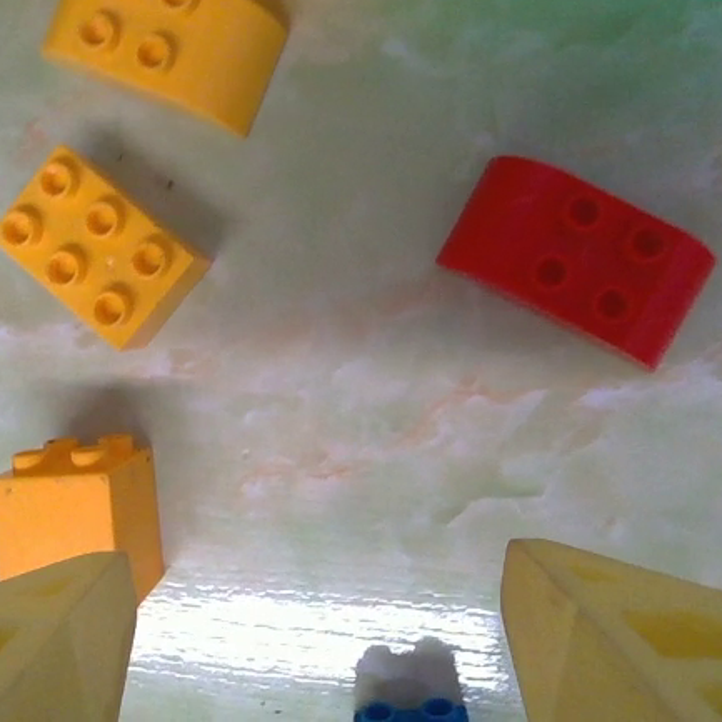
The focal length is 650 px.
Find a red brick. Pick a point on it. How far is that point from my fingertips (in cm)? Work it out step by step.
Where the fingertips would meet: pixel (317, 577), depth ≈ 9.3 cm
Red brick: pixel (576, 257), depth ≈ 15.5 cm
Forward = object depth - fingertip depth = 15.5 - 9.3 = 6.2 cm
Right of the fingertips ≈ 6.3 cm
Down from the fingertips ≈ -5.2 cm
Distance = √(forward² + right² + down²) = √(6.2² + 6.3² + (-5.2)²) = 10.3 cm
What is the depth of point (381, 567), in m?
0.181
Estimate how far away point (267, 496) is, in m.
0.184
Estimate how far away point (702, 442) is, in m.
0.171
